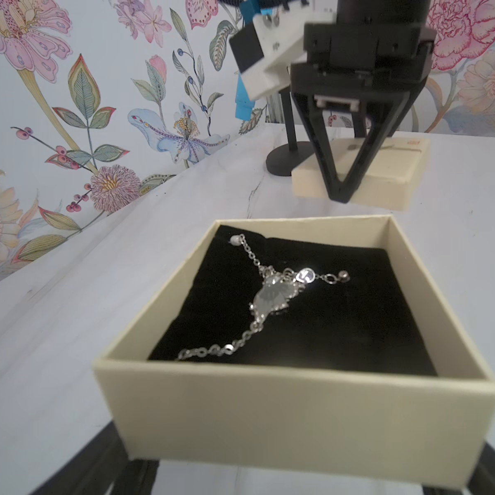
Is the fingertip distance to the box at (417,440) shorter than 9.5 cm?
Yep
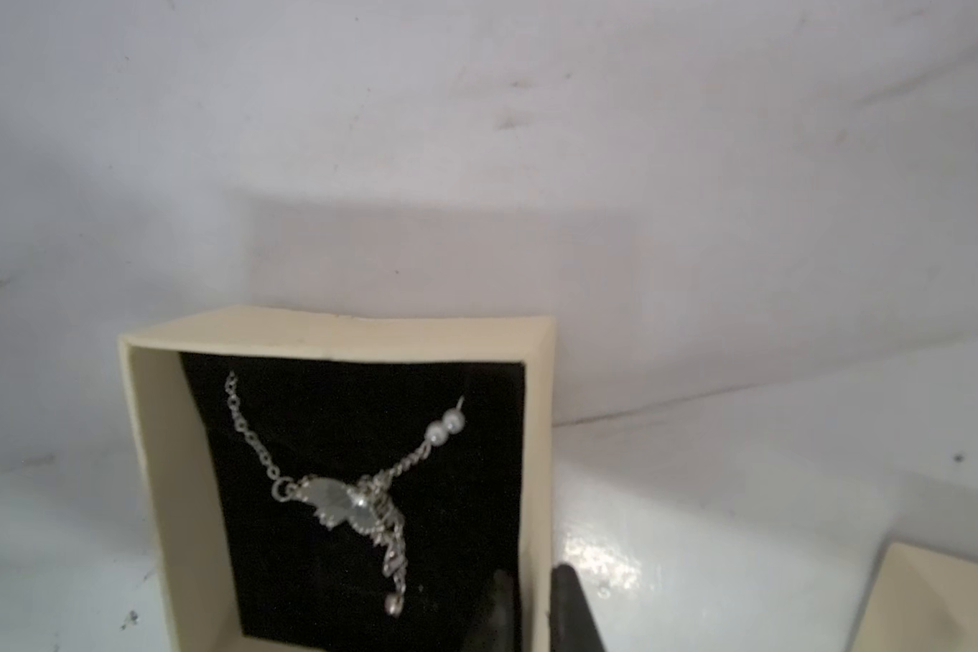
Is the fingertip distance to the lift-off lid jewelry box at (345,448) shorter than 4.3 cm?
Nope
